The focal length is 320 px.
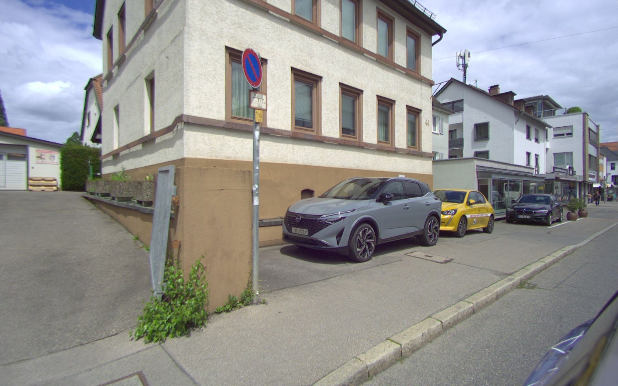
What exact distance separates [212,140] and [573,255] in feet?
28.8

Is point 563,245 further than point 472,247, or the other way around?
point 563,245

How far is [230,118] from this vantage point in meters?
7.11

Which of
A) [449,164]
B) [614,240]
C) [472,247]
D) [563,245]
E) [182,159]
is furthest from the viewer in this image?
[449,164]

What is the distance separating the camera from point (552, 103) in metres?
44.9

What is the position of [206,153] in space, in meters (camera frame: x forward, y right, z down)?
(6.66, -2.06, -0.72)

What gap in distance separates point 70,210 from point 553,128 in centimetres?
5003

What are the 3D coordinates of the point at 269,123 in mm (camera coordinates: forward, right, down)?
(7719, -856, -1534)

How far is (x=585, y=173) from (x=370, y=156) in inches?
1651

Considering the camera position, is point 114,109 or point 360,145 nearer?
point 360,145

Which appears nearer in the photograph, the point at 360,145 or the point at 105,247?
the point at 105,247

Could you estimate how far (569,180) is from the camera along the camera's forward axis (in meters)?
34.0

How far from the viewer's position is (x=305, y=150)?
847 centimetres

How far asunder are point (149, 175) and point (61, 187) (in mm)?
14817

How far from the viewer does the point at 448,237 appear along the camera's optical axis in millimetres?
8841

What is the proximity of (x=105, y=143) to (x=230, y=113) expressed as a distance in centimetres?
824

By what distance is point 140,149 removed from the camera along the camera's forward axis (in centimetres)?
877

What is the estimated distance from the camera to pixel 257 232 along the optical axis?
7.12m

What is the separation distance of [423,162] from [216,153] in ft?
28.7

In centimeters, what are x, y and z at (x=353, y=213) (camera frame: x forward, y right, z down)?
(578, 88, 42)

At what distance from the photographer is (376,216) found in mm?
6155

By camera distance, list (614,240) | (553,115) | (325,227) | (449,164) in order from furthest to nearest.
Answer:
(553,115)
(449,164)
(614,240)
(325,227)

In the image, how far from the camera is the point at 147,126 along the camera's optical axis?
8.56 metres
